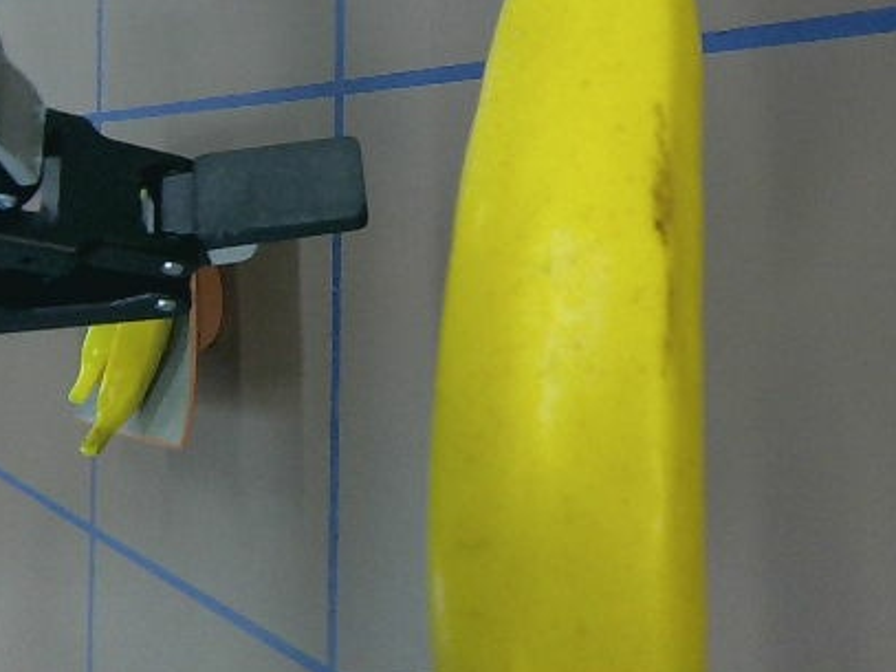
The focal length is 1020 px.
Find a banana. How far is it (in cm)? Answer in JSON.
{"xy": [571, 375], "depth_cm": 14.0}
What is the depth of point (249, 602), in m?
0.774
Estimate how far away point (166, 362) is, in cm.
77.0
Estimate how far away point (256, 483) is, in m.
0.769
